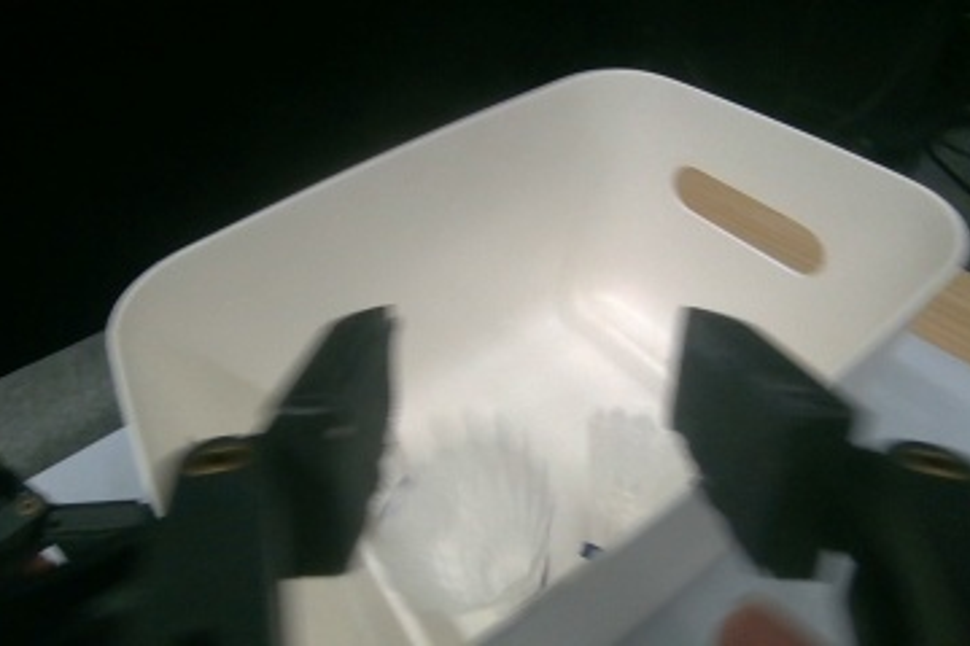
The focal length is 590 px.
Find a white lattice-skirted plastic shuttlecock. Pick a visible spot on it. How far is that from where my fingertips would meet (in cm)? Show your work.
Where the fingertips would meet: at (522, 356), depth ≈ 11.2 cm
White lattice-skirted plastic shuttlecock: at (462, 520), depth ≈ 29.4 cm
Forward = object depth - fingertip depth = 29.4 - 11.2 = 18.2 cm
Right of the fingertips ≈ -1.6 cm
Down from the fingertips ≈ 9.3 cm
Straight-line distance = √(forward² + right² + down²) = √(18.2² + (-1.6)² + 9.3²) = 20.5 cm
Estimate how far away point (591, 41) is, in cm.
131.3
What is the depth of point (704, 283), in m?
0.308
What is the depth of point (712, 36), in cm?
127.8
